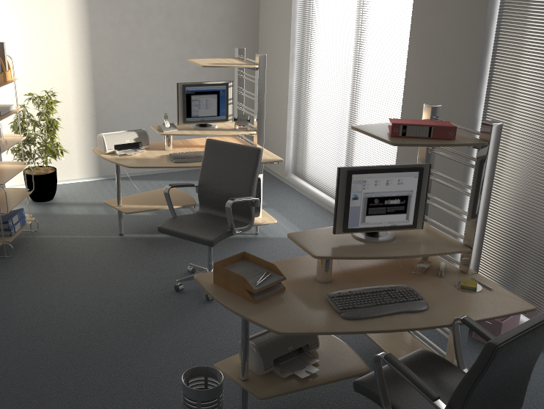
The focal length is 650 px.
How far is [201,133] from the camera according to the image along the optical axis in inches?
228

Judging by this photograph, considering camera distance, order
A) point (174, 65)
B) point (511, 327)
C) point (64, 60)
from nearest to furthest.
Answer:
point (511, 327) < point (64, 60) < point (174, 65)

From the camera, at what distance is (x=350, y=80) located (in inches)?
240

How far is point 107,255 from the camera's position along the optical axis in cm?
539

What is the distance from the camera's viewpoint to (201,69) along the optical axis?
745 centimetres

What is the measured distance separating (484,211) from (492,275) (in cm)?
142

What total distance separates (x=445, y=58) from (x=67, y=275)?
3.29 metres

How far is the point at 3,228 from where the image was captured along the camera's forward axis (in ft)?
17.5

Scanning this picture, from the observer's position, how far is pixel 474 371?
7.93 ft

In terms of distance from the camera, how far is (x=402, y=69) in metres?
5.42

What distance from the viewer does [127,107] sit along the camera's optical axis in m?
7.21

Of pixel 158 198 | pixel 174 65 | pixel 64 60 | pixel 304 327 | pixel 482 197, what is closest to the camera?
pixel 304 327

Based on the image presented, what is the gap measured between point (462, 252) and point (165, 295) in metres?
2.24

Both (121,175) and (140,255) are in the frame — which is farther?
(121,175)

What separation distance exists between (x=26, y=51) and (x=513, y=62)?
4.68 m

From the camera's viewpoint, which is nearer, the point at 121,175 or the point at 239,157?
the point at 239,157

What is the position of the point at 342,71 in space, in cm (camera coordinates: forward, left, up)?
(621, -66, 125)

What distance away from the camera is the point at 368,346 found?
13.8ft

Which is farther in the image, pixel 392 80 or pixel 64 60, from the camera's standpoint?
pixel 64 60

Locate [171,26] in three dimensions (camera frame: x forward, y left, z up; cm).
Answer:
(714, 110, 195)

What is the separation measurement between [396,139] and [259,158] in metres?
1.60

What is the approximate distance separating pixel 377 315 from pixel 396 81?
287 cm

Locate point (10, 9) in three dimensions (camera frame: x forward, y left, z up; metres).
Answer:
(6.38, 2.59, 1.92)
